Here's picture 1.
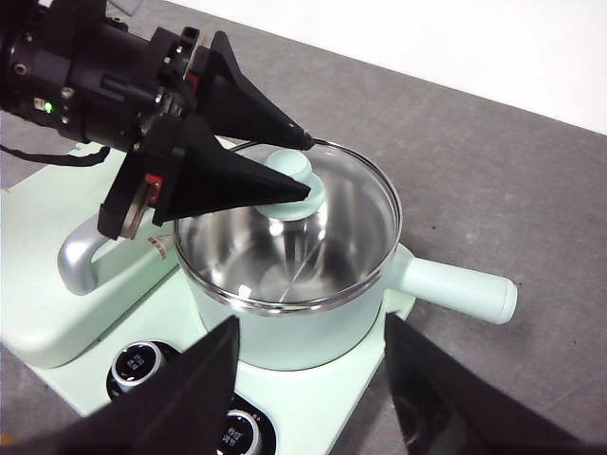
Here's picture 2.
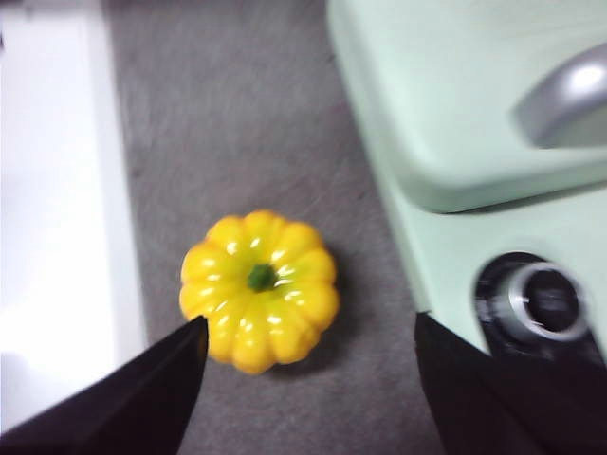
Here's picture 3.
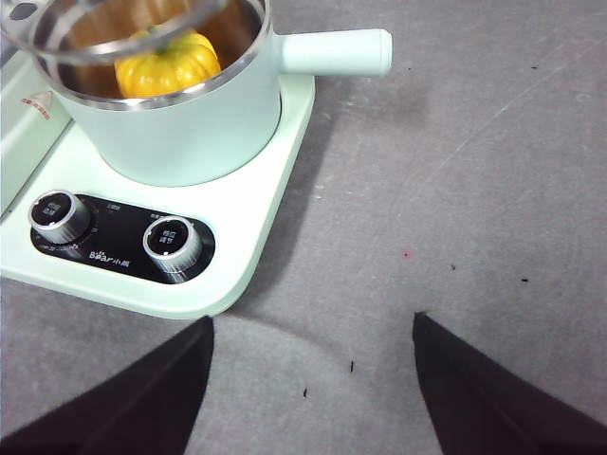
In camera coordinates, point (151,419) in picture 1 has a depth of 7.2cm.
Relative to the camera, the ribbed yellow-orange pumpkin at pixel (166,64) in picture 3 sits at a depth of 31.5cm.
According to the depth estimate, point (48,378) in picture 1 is 30.6cm from the camera.
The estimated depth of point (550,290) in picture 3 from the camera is 32.9cm.
